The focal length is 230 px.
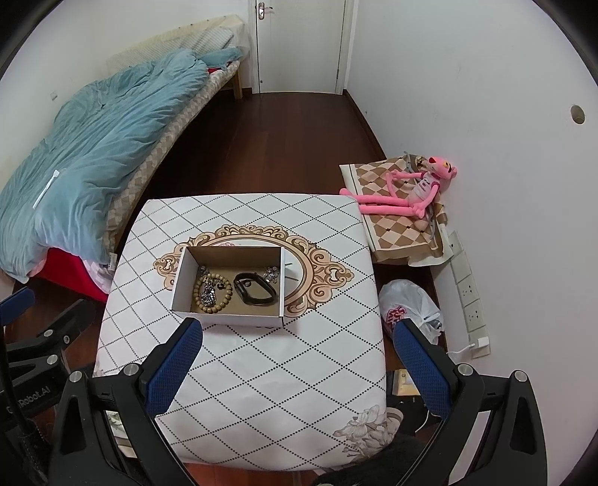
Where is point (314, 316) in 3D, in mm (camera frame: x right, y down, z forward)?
(29, 107, 390)

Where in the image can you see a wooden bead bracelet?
[220,305]

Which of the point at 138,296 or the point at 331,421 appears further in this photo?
the point at 138,296

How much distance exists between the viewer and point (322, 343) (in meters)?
0.36

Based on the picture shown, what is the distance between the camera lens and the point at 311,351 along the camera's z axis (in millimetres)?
357

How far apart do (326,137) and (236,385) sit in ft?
5.20

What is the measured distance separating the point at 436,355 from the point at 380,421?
32.8cm

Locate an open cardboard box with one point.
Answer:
[179,280]

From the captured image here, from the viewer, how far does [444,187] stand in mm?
716

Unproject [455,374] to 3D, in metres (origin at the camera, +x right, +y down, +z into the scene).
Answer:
(0.059, 0.045, 0.063)

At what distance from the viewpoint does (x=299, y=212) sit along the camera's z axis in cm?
51.0

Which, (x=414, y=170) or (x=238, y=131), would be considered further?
(x=238, y=131)

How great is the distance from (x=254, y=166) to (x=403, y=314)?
1116mm

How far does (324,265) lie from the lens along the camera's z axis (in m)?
0.44

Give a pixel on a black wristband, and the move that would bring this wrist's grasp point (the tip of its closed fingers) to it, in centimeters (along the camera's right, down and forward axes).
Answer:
(256,289), offset (-7.5, 2.7, 28.1)

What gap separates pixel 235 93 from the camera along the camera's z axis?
182.4 centimetres

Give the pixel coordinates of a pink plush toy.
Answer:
(407,191)

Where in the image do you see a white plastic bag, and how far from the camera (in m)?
[409,307], 0.687 m

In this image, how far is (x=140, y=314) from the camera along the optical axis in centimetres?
37.0

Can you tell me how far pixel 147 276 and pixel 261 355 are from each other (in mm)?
293

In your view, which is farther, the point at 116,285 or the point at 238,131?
the point at 238,131

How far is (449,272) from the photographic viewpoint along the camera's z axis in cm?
71.2

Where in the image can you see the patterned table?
(277,374)
